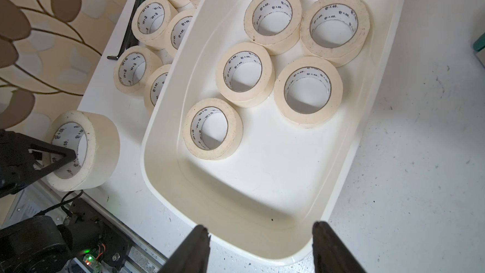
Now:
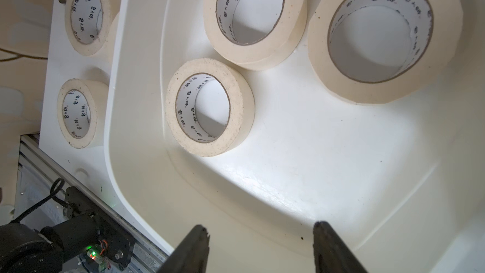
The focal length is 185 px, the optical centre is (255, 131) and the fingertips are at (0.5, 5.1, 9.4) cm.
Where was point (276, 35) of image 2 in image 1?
[257, 88]
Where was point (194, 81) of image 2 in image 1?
[204, 112]
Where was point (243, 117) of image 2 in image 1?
[235, 133]
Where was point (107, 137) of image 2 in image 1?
[146, 139]
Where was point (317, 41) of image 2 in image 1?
[278, 92]
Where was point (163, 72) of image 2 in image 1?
[184, 106]
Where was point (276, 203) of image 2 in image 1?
[255, 195]
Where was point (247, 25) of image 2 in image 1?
[240, 82]
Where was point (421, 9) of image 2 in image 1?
[327, 80]
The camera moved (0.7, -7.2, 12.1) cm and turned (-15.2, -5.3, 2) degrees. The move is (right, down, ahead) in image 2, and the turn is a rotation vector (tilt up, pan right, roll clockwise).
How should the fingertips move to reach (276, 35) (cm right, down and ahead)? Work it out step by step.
In image 1: (257, 88)
Lens distortion: small
Without the rotation = (257, 88) rotated by (15.2, 5.3, -2) degrees = (273, 31)
Parallax in y = 31 - 35 = -4 px, too small to triangulate
Depth ≈ 19.0 cm
Right of the camera ≈ 2.2 cm
Down from the camera ≈ -9.2 cm
Offset = (right, down, depth) - fingertips = (2.2, -9.2, 19.0) - (0.5, 5.1, 9.4) = (1.7, -14.3, 9.6) cm
Between the fingers? no
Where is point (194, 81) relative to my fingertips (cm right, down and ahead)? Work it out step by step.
In image 1: (204, 112)
Lens distortion: small
Without the rotation = (204, 112) rotated by (15.2, 5.3, -2) degrees = (218, 62)
Parallax in x = 218 - 194 = 24 px
Pixels from centre = 218 - 255 = -37 px
Depth = (focal length · move right - pixels from centre · move ahead) / parallax = (185 · 0.7 - (-37) · 12.1) / 24 = (129.5 - (-447.7)) / 24 = 577.2 / 24 = 24.1 cm
Right of the camera ≈ -8.0 cm
Down from the camera ≈ -6.1 cm
Offset = (right, down, depth) - fingertips = (-8.0, -6.1, 24.1) - (0.5, 5.1, 9.4) = (-8.5, -11.2, 14.7) cm
Between the fingers? no
